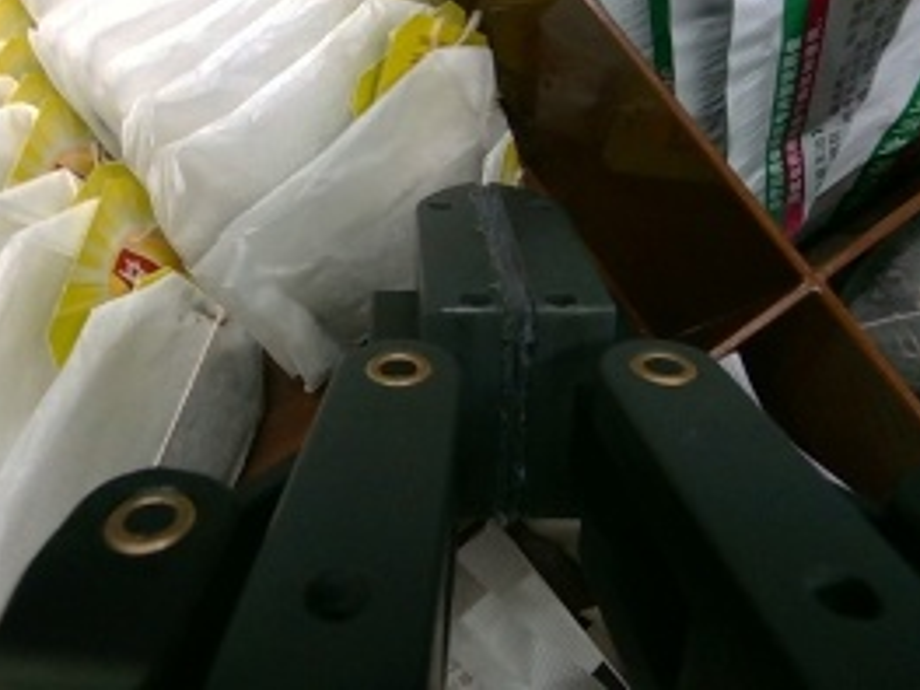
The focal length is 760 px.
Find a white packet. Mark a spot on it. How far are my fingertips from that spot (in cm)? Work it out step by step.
Where the fingertips would meet: at (498, 283), depth ~ 11.2 cm
White packet: at (313, 250), depth ~ 10.8 cm
Forward = object depth - fingertip depth = 10.8 - 11.2 = -0.4 cm
Right of the fingertips ~ -2.7 cm
Down from the fingertips ~ -0.5 cm
Distance = sqrt(forward**2 + right**2 + down**2) = sqrt((-0.4)**2 + (-2.7)**2 + (-0.5)**2) = 2.8 cm
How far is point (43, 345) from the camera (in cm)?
10.4
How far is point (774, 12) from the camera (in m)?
0.105
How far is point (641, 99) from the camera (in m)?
0.102
